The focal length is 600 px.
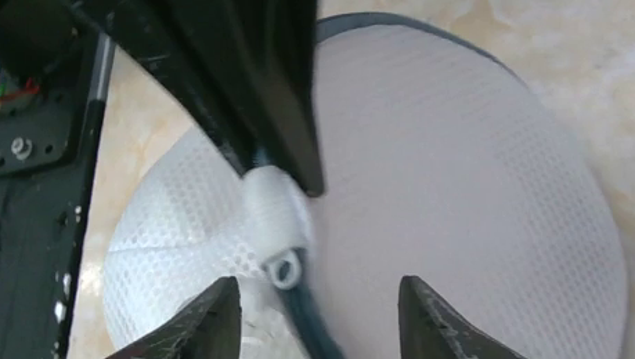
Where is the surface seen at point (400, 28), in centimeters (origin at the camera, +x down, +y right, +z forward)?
(-5.4, 3.0, 21.5)

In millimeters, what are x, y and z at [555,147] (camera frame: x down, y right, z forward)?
(-13, 96, 239)

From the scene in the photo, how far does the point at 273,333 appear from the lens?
0.557 feet

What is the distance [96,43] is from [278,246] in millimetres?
336

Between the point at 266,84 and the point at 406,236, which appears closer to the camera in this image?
the point at 266,84

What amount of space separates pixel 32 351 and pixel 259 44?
270 mm

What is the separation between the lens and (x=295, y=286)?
0.146 meters

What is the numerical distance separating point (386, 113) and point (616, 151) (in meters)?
0.124

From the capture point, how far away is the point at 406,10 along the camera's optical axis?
0.341 metres

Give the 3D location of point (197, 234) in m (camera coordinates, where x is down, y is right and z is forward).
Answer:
(0.018, -0.040, 0.201)

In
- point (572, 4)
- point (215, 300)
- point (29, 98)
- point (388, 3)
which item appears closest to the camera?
point (215, 300)

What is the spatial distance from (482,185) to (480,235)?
0.018 metres

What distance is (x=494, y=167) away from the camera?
21.5 cm

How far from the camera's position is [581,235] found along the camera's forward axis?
22.5cm

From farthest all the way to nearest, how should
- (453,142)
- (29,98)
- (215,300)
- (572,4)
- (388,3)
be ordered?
(29,98) → (388,3) → (572,4) → (453,142) → (215,300)

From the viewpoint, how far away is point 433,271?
7.59 inches

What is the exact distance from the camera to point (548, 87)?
285mm

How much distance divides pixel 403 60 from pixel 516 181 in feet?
0.201

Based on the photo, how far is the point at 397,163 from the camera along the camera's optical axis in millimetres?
197

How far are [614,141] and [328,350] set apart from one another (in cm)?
18.0

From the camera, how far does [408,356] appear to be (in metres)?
0.134

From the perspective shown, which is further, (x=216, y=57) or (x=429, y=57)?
(x=429, y=57)

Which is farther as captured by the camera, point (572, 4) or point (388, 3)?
point (388, 3)
